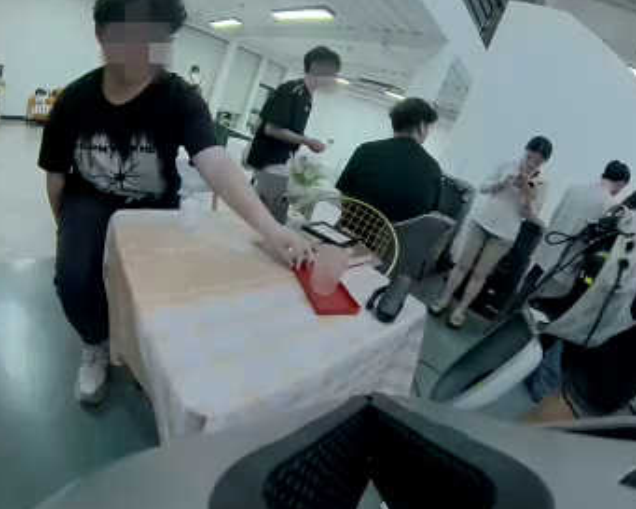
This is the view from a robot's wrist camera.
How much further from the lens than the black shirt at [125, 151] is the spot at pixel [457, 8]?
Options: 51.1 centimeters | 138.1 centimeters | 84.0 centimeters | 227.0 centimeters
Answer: 138.1 centimeters
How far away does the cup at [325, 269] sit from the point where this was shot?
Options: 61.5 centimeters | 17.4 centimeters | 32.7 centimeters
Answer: 61.5 centimeters
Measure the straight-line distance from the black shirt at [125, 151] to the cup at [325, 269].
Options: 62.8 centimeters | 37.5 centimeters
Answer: 62.8 centimeters
